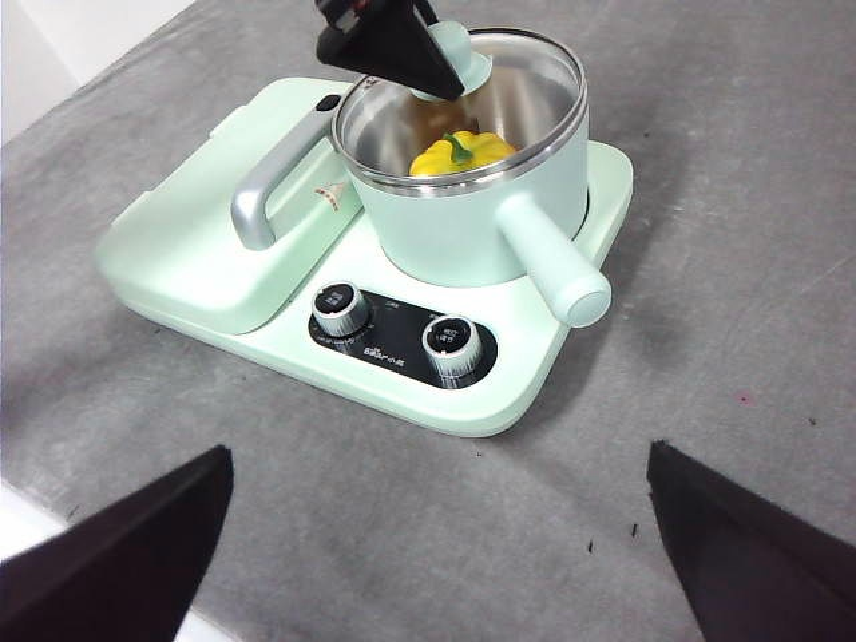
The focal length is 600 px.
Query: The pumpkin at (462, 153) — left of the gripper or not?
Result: no
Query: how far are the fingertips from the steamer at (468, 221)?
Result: roughly 243 mm
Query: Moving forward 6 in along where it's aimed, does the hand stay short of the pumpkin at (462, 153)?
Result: yes
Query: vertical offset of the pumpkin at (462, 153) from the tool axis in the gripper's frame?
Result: 31 mm up
